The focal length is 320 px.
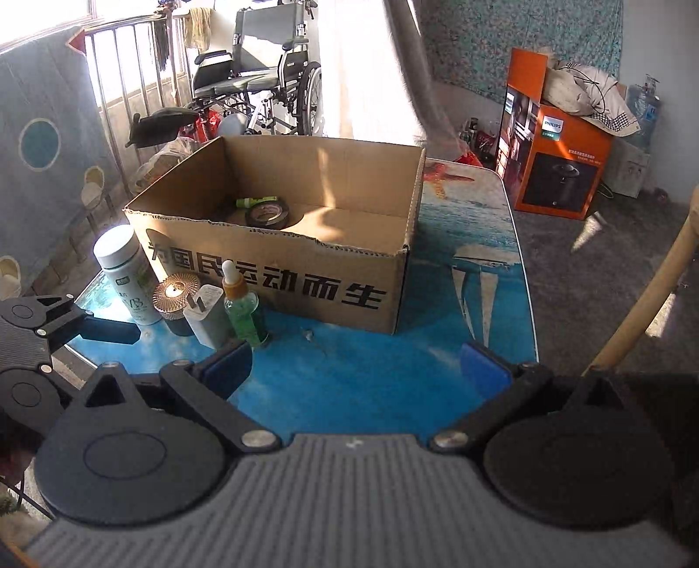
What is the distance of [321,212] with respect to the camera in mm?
491

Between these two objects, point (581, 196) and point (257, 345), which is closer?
point (257, 345)

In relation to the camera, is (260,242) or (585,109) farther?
(585,109)

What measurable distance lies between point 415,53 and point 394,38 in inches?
4.53

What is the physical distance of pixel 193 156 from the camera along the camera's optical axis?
40.8 cm

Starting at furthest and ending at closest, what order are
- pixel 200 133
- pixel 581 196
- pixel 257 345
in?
1. pixel 200 133
2. pixel 581 196
3. pixel 257 345

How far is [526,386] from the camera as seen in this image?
73mm

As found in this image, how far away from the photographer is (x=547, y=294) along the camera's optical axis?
102.7cm

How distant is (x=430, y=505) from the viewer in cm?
4.0

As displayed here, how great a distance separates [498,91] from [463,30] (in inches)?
17.57

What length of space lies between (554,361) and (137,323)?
1.029m

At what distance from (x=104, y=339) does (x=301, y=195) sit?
0.368 meters

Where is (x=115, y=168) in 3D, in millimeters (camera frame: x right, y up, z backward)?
(-1203, 492, -1274)

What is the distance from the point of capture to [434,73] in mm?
1733

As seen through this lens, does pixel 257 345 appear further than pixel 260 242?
Yes

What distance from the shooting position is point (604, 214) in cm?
145.1

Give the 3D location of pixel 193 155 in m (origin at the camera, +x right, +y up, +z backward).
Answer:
(-0.229, 0.157, -0.408)

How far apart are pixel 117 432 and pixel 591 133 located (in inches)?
64.13

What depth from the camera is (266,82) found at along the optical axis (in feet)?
4.159

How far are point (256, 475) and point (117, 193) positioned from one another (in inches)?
73.33

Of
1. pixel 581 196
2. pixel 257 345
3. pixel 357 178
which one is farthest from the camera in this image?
pixel 581 196

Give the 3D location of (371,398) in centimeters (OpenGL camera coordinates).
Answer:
(1.5, -11.8, -27.6)

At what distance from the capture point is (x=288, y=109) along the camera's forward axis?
1428 mm
